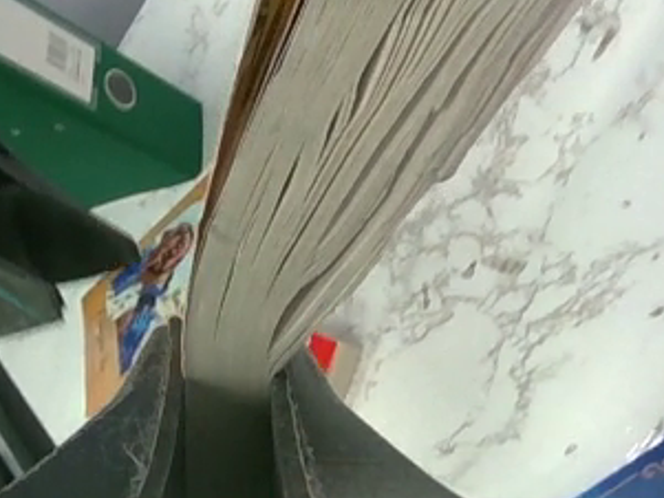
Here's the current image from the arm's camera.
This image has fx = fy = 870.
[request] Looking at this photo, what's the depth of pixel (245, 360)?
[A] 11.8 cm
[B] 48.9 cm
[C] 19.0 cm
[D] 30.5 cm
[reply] A
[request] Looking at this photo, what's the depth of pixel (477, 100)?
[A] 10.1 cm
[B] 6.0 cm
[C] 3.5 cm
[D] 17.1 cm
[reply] A
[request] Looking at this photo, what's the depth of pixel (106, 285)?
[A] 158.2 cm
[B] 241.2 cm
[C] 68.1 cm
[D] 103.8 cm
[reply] C
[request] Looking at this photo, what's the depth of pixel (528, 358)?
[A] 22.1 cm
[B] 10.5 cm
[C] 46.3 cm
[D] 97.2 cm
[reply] C
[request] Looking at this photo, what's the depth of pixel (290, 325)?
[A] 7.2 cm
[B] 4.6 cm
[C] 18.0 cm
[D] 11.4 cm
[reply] D
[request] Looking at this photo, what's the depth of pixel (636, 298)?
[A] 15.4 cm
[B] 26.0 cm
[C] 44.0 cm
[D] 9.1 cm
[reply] C
